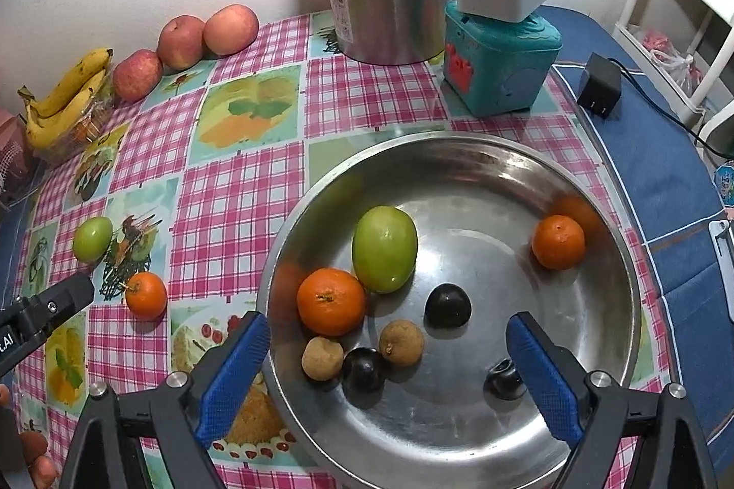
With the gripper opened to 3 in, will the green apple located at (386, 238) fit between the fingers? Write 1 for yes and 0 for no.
1
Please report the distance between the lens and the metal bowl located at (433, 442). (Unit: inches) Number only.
6.0
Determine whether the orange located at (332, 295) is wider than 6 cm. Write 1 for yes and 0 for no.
0
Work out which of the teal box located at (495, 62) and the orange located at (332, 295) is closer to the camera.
orange
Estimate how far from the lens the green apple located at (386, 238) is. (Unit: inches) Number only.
6.7
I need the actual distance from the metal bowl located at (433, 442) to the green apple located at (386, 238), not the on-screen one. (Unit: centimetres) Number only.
12.7
